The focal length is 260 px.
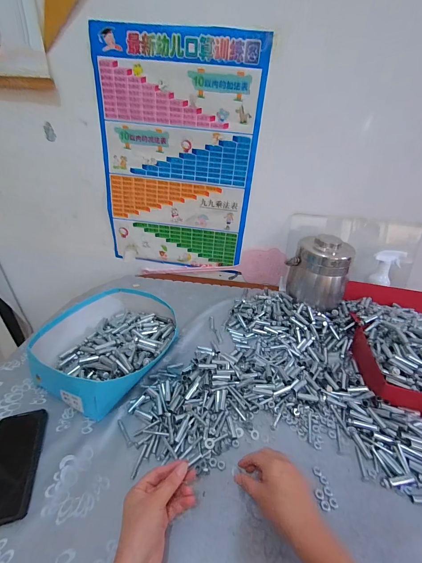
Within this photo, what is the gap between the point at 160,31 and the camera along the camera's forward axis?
0.646 m

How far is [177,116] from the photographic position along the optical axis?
0.731m

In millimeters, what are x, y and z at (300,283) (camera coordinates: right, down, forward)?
(255, 6, 747)

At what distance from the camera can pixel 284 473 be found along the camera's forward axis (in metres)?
0.359

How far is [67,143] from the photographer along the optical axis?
0.818 m

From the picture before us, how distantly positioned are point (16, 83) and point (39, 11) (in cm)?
19.0

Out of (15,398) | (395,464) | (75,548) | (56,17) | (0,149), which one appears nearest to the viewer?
(75,548)

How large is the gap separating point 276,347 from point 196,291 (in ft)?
1.117

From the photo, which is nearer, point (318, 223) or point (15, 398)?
point (15, 398)

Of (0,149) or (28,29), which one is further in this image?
(0,149)

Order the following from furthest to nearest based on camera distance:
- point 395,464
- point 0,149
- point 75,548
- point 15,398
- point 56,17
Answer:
point 0,149 → point 56,17 → point 15,398 → point 395,464 → point 75,548

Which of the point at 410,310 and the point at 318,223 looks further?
the point at 318,223

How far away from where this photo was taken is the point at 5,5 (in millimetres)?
658

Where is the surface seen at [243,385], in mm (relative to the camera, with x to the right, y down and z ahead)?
(67, 217, 543)

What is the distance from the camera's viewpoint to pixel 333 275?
0.716m

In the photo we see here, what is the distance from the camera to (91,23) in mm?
657

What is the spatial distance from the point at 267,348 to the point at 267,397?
14.9 cm

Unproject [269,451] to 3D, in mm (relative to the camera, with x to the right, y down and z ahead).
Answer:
(93, 272, 416)

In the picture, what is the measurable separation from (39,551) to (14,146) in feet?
3.378

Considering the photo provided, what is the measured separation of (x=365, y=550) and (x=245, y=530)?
0.162 meters

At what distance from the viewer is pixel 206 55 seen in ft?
2.137

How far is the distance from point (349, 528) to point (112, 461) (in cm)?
37.1

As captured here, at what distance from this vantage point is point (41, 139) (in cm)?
81.0
